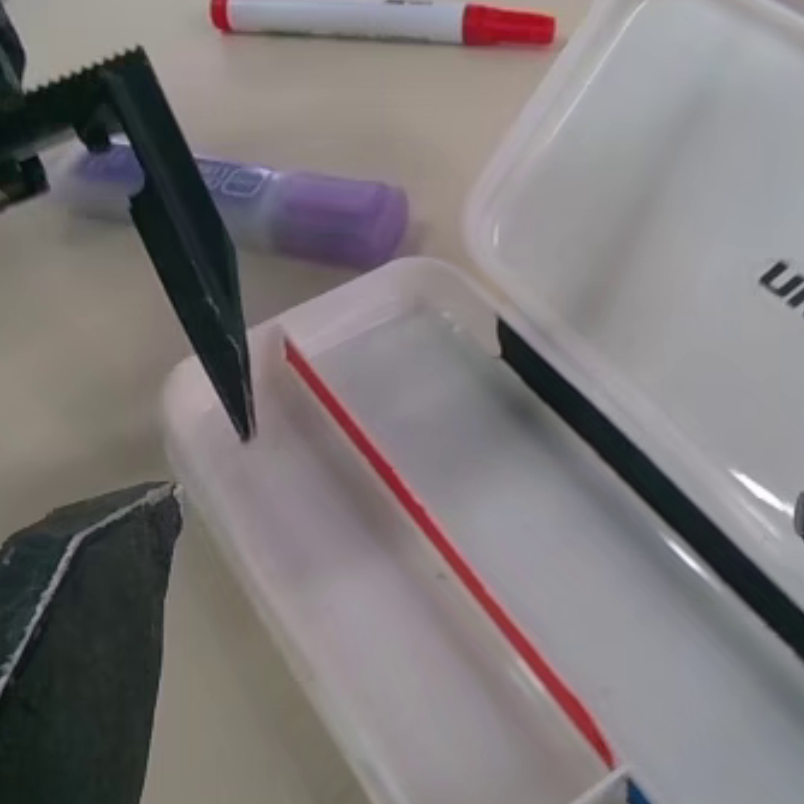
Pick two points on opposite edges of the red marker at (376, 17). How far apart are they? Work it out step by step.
Actual span ≈ 12.7 cm
Endpoints: (210, 9), (553, 27)
Span in pixels = √((553 - 210)² + (27 - 9)²) = 343 px
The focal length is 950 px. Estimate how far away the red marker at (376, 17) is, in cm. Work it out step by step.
Distance from the camera = focal length · actual span / span in pixels = 950 · 12.7 / 343 = 35.2 cm
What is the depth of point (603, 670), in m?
0.19
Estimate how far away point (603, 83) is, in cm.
23.2
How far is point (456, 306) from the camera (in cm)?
25.6
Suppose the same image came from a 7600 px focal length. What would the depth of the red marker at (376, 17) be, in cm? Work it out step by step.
Distance from the camera = focal length · actual span / span in pixels = 7600 · 12.7 / 343 = 281.4 cm
